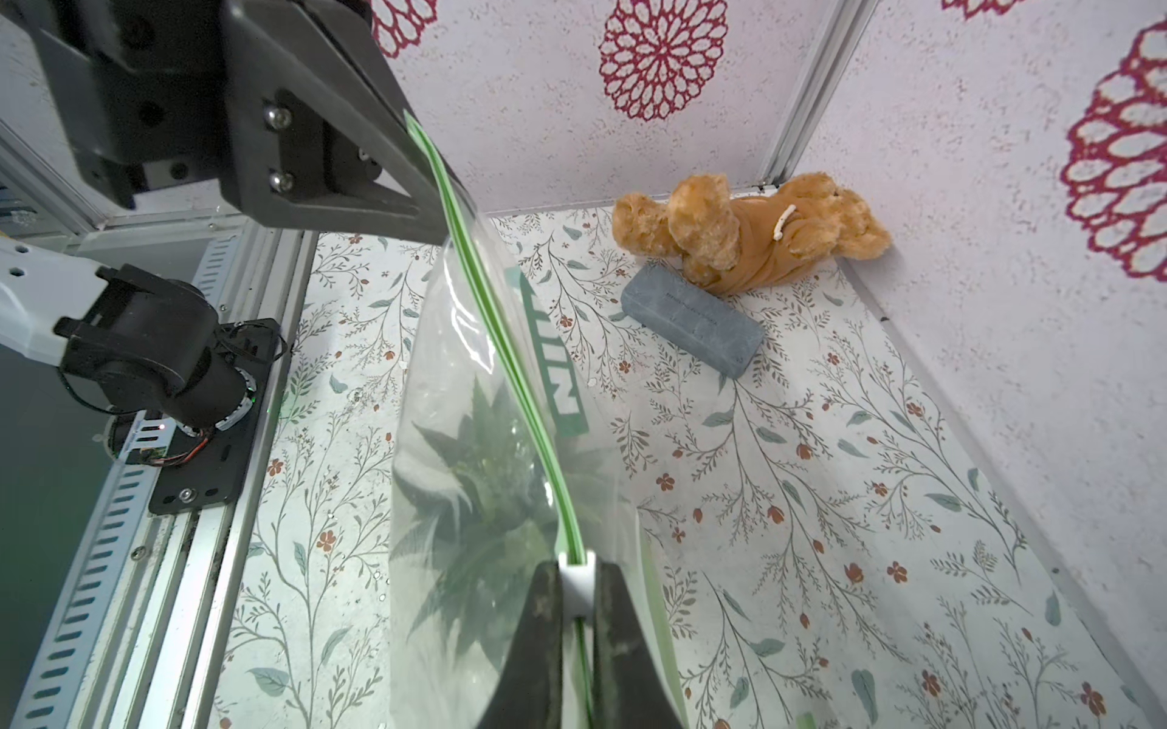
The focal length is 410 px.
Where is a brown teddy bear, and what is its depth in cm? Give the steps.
Location: (747, 244)
Edge pixels: (631, 252), (865, 202)
Size in pixels = √((865 − 631)² + (252 − 202)²) = 239 px
Physical size ≈ 28.3 cm
Distance from the camera = focal length × physical size / size in pixels = 410 × 28.3 / 239 = 48.5 cm
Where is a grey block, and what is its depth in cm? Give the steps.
Location: (687, 314)
Edge pixels: (630, 281), (752, 355)
Size in pixels = √((752 − 630)² + (355 − 281)²) = 143 px
Physical size ≈ 16.0 cm
Distance from the camera = focal length × physical size / size in pixels = 410 × 16.0 / 143 = 45.9 cm
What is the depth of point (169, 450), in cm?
39.0
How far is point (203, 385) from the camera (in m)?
0.367
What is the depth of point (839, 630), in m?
0.345
